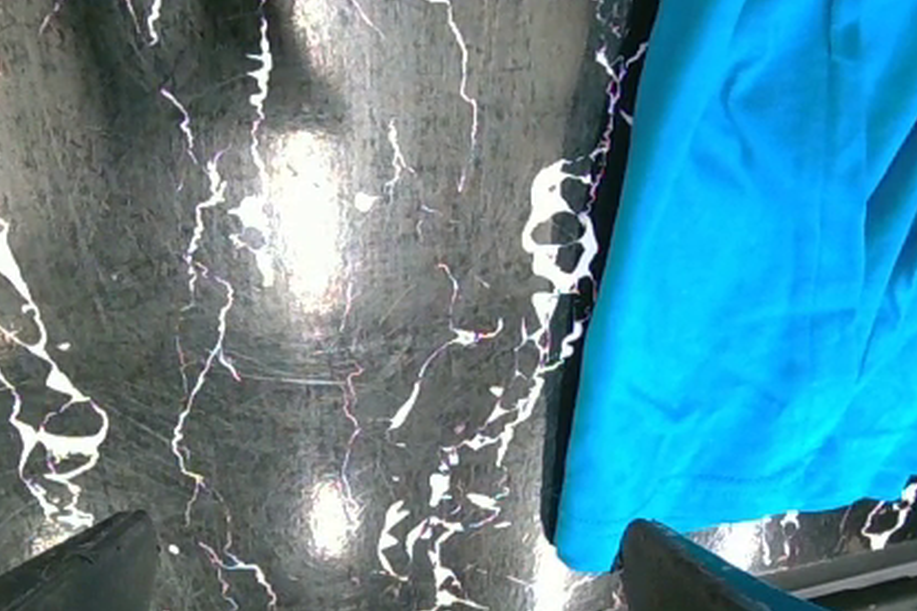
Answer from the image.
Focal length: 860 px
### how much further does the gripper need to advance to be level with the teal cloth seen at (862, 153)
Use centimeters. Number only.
15.0

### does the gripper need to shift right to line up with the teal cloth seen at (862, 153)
yep

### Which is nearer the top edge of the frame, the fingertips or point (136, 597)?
the fingertips

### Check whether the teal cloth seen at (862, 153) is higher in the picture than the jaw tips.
yep

